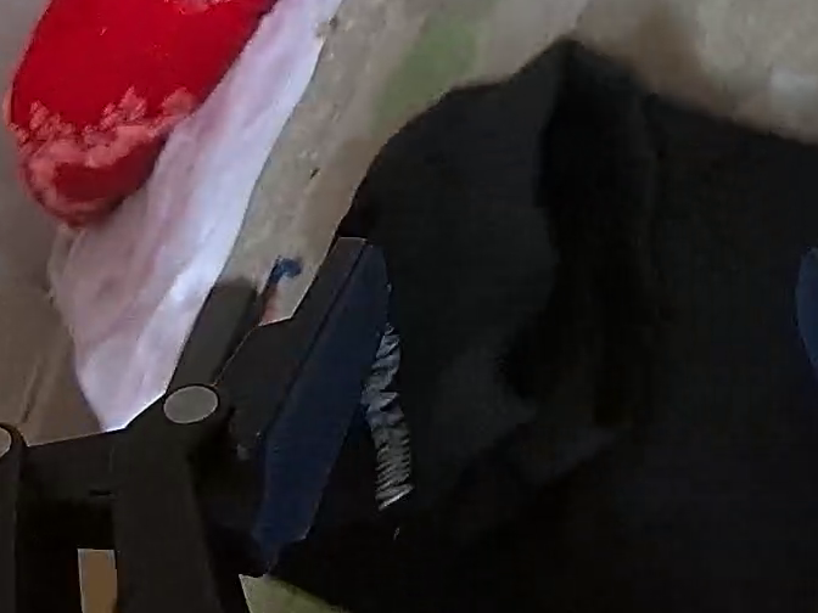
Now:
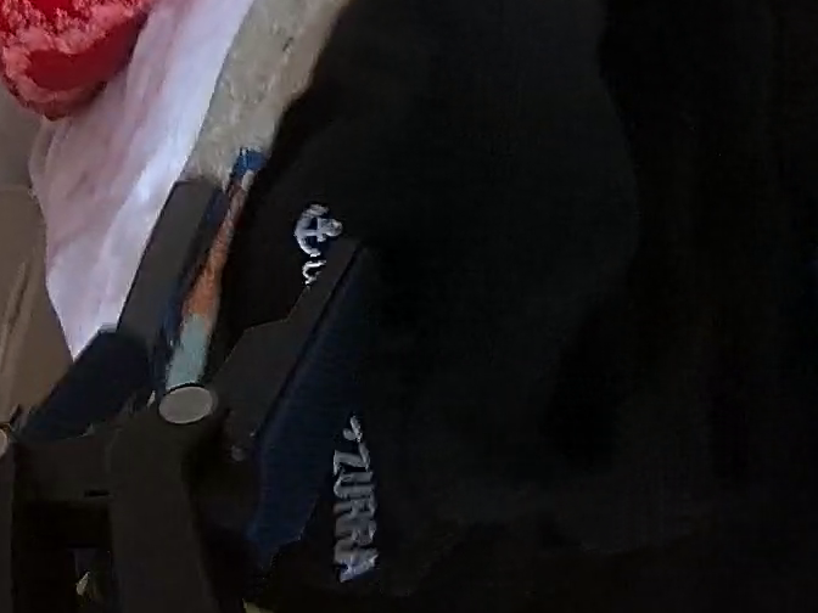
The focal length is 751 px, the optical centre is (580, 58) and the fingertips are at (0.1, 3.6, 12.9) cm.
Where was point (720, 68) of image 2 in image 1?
[617, 198]
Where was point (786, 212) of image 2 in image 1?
[655, 277]
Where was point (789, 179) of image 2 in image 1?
[657, 259]
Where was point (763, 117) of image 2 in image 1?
[642, 224]
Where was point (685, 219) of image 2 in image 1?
[595, 283]
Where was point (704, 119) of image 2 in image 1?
[607, 227]
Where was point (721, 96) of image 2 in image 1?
[617, 214]
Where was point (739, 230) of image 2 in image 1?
[626, 288]
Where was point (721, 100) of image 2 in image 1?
[617, 216]
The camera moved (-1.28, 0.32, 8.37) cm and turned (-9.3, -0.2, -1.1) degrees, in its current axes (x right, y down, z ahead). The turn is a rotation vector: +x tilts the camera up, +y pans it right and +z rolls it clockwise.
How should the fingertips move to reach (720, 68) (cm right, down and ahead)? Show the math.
In image 1: (617, 198)
Lens distortion: small
Without the rotation = (617, 198) rotated by (9.3, 0.2, 1.1) degrees = (618, 75)
Shift in x = 618 - 720 = -102 px
Pixels from centre = 618 - 580 = 38 px
Depth = (focal length · move right - pixels from centre · move ahead) / shift = (751 · (-1.28) - 38 · 8.37) / (-102) = (-961.28 - 318.06) / (-102) = -1279.34 / (-102) = 12.5 cm
Right of the camera = (x - centre x) · depth / focal length = (720 - 580) · 12.5 / 751 = 2.3 cm
Down from the camera = (y - centre y) · depth / focal length = (68 - 58) · 12.5 / 751 = 0.2 cm
From the fingertips = (right, down, depth) - fingertips = (2.3, 0.2, 12.5) - (0.1, 3.6, 12.9) = (2.2, -3.4, -0.4) cm
If I closed now, would that point be between the fingertips? no
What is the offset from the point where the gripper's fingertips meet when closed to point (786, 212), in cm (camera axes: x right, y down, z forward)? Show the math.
In image 1: (655, 277)
Lens distortion: small
Without the rotation = (655, 277) rotated by (9.3, 0.2, 1.1) degrees = (652, 151)
Shift in x = 652 - 786 = -134 px
Pixels from centre = 652 - 580 = 72 px
Depth = (focal length · move right - pixels from centre · move ahead) / shift = (751 · (-1.28) - 72 · 8.37) / (-134) = (-961.28 - 602.64) / (-134) = -1563.92 / (-134) = 11.7 cm
Right of the camera ≈ 3.3 cm
Down from the camera ≈ 2.5 cm
From the fingertips = (right, down, depth) - fingertips = (3.3, 2.5, 11.7) - (0.1, 3.6, 12.9) = (3.2, -1.1, -1.2) cm
If I closed now, would that point be between the fingertips? maybe
